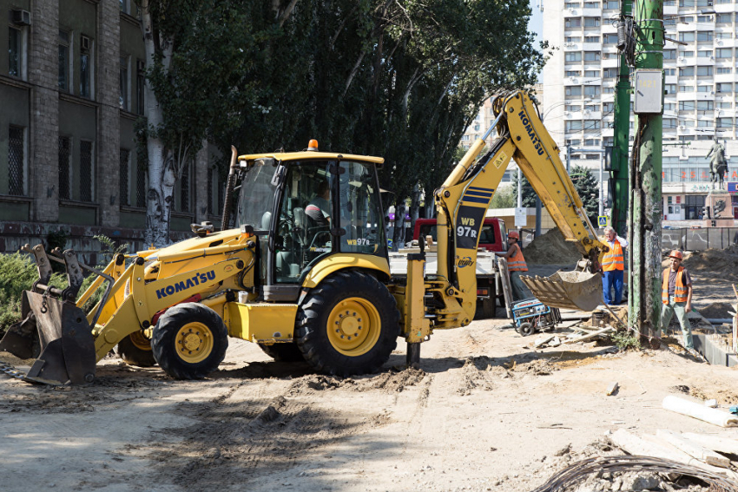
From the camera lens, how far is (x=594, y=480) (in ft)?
17.9

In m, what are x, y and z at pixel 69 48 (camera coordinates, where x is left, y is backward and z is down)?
(8.01, -22.23, -5.29)

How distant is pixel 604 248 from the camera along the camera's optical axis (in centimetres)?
1243

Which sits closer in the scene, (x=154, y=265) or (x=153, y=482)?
(x=153, y=482)

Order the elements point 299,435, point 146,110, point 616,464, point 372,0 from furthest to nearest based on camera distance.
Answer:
point 372,0
point 146,110
point 299,435
point 616,464

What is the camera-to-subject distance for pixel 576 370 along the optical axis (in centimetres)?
1029

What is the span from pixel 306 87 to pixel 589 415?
680 inches

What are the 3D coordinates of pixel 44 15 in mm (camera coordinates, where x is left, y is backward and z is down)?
(7966, -20453, -5674)

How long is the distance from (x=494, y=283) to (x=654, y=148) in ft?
21.1

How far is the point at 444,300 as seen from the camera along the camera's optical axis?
36.6 ft

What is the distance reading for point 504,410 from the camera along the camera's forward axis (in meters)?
8.14

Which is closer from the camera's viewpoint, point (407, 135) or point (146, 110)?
point (146, 110)

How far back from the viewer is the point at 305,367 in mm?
11133

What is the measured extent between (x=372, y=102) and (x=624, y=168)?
14.6 meters

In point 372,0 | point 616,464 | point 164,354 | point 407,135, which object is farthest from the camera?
point 407,135

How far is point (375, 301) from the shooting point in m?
10.2

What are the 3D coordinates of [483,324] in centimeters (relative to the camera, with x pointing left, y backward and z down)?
(-224, -1631, 155)

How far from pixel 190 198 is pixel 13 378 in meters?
20.8

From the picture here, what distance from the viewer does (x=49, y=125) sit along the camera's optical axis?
20.8 meters

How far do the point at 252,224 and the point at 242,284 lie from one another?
771 millimetres

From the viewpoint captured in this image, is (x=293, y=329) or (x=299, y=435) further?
(x=293, y=329)

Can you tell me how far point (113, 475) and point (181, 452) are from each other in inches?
32.7

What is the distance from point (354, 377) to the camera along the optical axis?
1016cm
